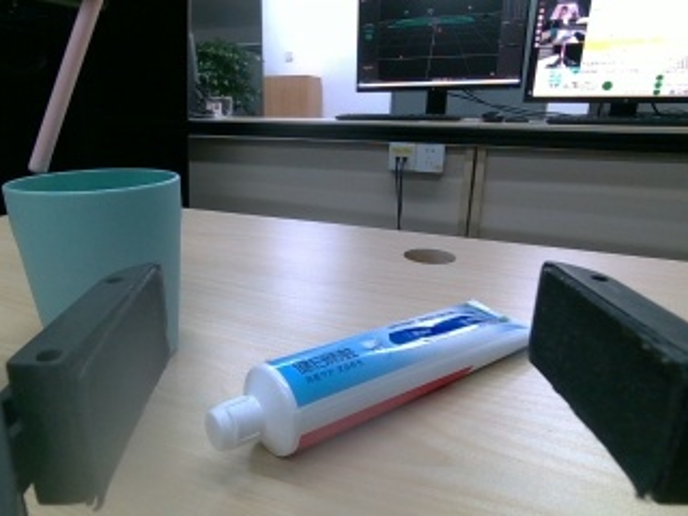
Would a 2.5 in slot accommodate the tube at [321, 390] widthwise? Yes
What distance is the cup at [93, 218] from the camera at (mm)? 211
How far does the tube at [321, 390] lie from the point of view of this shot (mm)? 185
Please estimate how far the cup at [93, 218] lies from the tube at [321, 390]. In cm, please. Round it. 13
